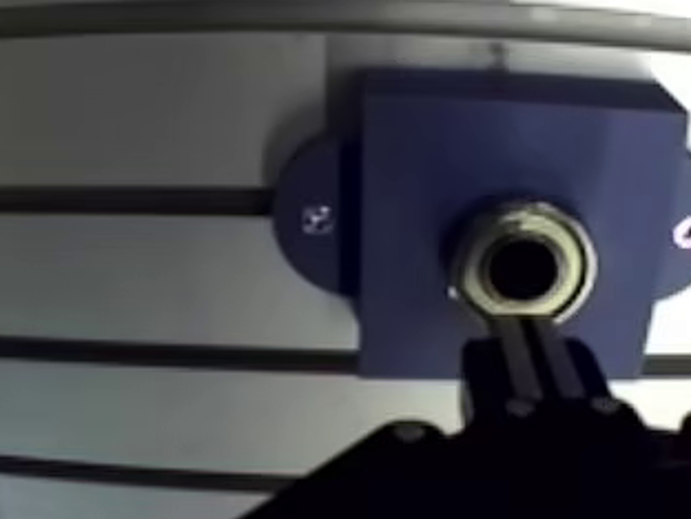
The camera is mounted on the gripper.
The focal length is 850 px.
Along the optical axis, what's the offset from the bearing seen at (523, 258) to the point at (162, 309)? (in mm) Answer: 45
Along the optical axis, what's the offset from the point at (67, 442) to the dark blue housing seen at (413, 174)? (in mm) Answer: -76
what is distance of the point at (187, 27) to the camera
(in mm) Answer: 203
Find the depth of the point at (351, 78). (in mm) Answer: 205
